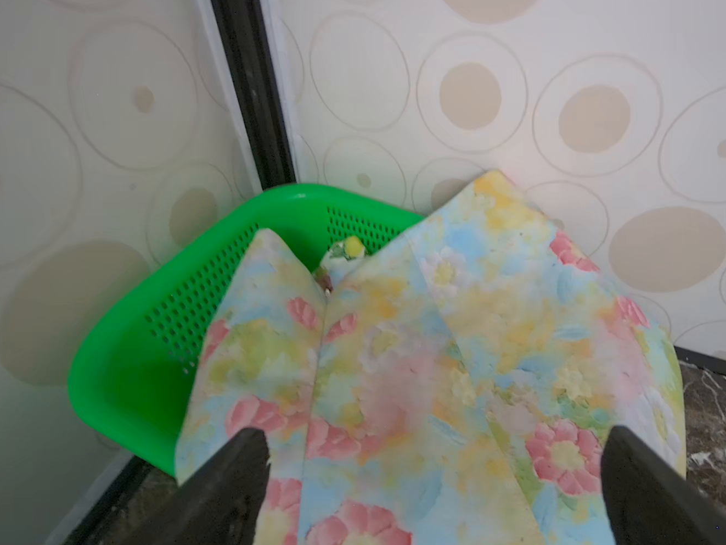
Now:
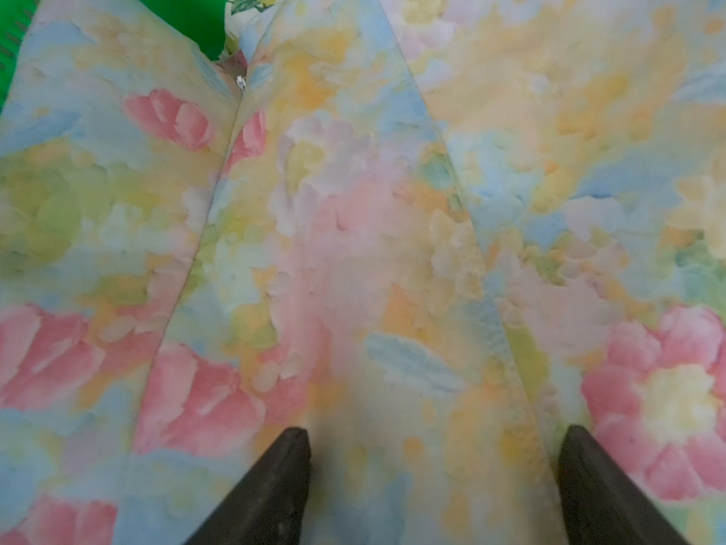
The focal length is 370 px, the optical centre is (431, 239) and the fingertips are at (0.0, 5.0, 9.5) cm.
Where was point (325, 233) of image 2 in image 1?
[403, 372]
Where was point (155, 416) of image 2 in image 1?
[314, 443]
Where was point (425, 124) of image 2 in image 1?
[445, 331]
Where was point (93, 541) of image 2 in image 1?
[290, 496]
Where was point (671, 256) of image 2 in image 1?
[555, 398]
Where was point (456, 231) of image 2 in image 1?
[462, 377]
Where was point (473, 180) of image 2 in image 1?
[468, 356]
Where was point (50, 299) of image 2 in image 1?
[260, 394]
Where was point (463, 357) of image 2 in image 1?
[467, 430]
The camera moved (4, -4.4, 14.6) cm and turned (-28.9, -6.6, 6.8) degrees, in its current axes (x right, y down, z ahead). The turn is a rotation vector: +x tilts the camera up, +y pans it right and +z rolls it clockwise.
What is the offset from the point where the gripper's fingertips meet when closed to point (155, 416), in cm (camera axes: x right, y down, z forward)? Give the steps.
In image 1: (314, 443)
Lens distortion: small
With the camera's turn undone = (314, 443) rotated by (28.9, 6.6, -6.8) degrees = (383, 245)
Disparity in x = 383 − 155 = 228 px
Pixels from centre = 383 − 431 = -48 px
Depth = (focal length × move right − pixels from centre × move ahead) ÷ disparity = (370 × 4 − (-48) × 14.6) ÷ 228 = (1480 − (-700.8)) ÷ 228 = 2180.8 ÷ 228 = 9.6 cm
Right of the camera ≈ -7.2 cm
Down from the camera ≈ 4.3 cm
Offset = (right, down, depth) − fingertips = (-7.2, 4.3, 9.6) − (0.0, 5.0, 9.5) = (-7.2, -0.7, 0.1) cm
Would the fingertips close on that exact spot? no
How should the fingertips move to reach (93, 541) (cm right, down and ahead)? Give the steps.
In image 1: (290, 496)
Lens distortion: small
With the camera's turn undone = (290, 496) rotated by (28.9, 6.6, -6.8) degrees = (373, 283)
Disparity in x = 373 − 93 = 280 px
Pixels from centre = 373 − 431 = -58 px
Depth = (focal length × move right − pixels from centre × move ahead) ÷ disparity = (370 × 4 − (-58) × 14.6) ÷ 280 = (1480 − (-846.8)) ÷ 280 = 2326.8 ÷ 280 = 8.3 cm
Right of the camera ≈ -7.7 cm
Down from the camera ≈ 6.4 cm
Offset = (right, down, depth) − fingertips = (-7.7, 6.4, 8.3) − (0.0, 5.0, 9.5) = (-7.7, 1.4, -1.2) cm
Would the fingertips close on that exact spot? no
